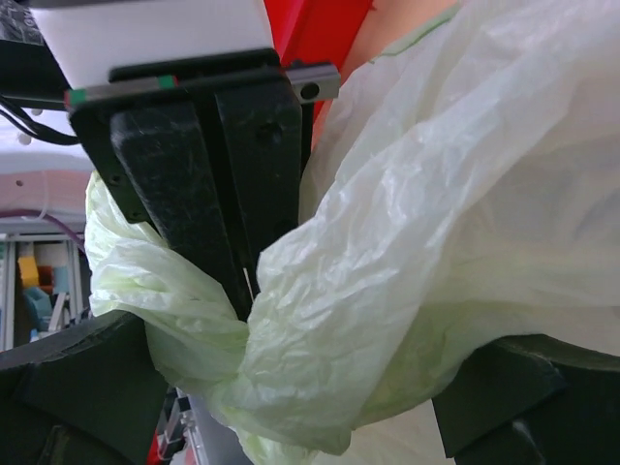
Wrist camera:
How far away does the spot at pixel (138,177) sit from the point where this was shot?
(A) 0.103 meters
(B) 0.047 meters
(A) 0.103 meters
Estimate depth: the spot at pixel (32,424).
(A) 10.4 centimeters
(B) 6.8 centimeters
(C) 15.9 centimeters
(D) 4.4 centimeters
(B) 6.8 centimeters
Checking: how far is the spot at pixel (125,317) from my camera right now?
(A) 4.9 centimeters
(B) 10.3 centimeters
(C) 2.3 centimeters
(B) 10.3 centimeters
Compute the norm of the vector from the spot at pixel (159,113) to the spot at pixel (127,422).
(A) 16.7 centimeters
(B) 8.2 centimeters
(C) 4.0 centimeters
(B) 8.2 centimeters
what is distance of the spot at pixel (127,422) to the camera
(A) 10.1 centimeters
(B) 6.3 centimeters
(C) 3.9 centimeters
(A) 10.1 centimeters
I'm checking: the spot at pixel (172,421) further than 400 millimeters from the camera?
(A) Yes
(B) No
(A) Yes
